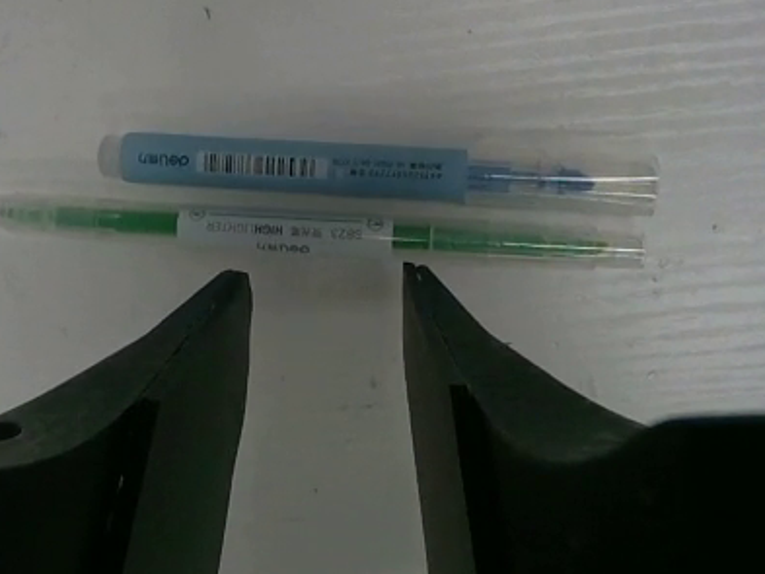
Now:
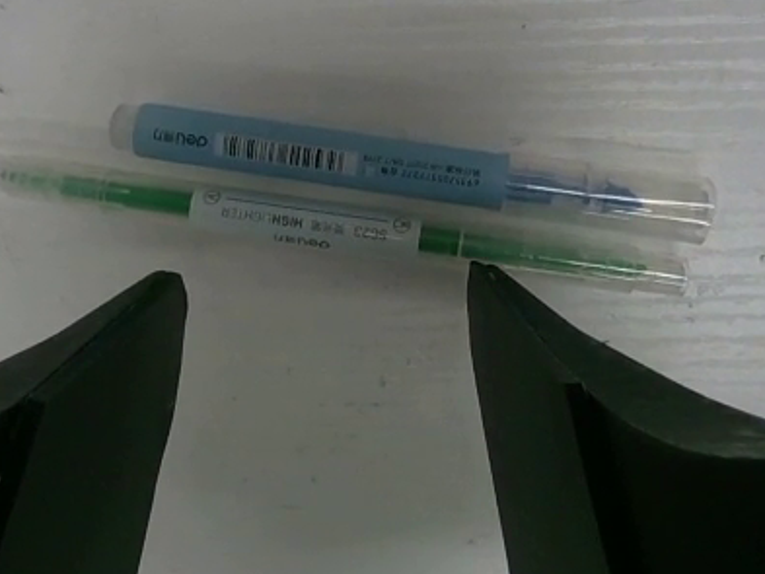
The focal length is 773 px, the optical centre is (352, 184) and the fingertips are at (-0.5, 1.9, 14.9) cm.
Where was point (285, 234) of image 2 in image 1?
[267, 242]
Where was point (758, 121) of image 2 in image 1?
[691, 98]
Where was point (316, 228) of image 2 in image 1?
[295, 234]
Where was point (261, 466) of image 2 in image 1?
[265, 479]
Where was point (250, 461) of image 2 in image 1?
[254, 475]
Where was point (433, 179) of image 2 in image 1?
[399, 176]
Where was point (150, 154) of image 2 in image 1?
[137, 179]
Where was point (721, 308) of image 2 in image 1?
[683, 279]
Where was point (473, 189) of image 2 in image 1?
[437, 183]
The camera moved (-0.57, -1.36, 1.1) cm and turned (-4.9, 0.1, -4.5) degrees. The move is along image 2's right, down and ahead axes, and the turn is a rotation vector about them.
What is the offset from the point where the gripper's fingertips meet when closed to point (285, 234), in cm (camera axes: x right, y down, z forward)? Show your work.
Same point in image 1: (267, 242)
Lens distortion: small
Without the rotation = (267, 242) rotated by (4.9, -0.1, 4.5) degrees = (264, 169)
Parallax in y = 169 - 234 = -65 px
Pixels from centre = 169 - 184 = -15 px
Depth = (focal length · move down - pixels from centre · move ahead) / parallax = (773 · (-1.36) - (-15) · 1.1) / (-65) = (-1051.28 - (-16.5)) / (-65) = -1034.78 / (-65) = 15.9 cm
Right of the camera = (x - centre x) · depth / focal length = (285 - 352) · 15.9 / 773 = -1.4 cm
Down from the camera = (y - centre y) · depth / focal length = (234 - 184) · 15.9 / 773 = 1.0 cm
From the fingertips = (right, down, depth) - fingertips = (-1.4, 1.0, 15.9) - (-0.5, 1.9, 14.9) = (-0.9, -0.9, 1.0) cm
Is that point where the fingertips would close? maybe
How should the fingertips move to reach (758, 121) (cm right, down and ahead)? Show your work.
Same point in image 1: (691, 98)
Lens distortion: small
Without the rotation = (691, 98) rotated by (4.9, -0.1, 4.5) degrees = (702, 58)
Parallax in y = 58 - 121 = -63 px
Pixels from centre = 58 - 184 = -126 px
Depth = (focal length · move down - pixels from centre · move ahead) / parallax = (773 · (-1.36) - (-126) · 1.1) / (-63) = (-1051.28 - (-138.6)) / (-63) = -912.68 / (-63) = 14.5 cm
Right of the camera = (x - centre x) · depth / focal length = (758 - 352) · 14.5 / 773 = 7.6 cm
Down from the camera = (y - centre y) · depth / focal length = (121 - 184) · 14.5 / 773 = -1.2 cm
From the fingertips = (right, down, depth) - fingertips = (7.6, -1.2, 14.5) - (-0.5, 1.9, 14.9) = (8.1, -3.1, -0.4) cm
Is that point where the fingertips would close? no
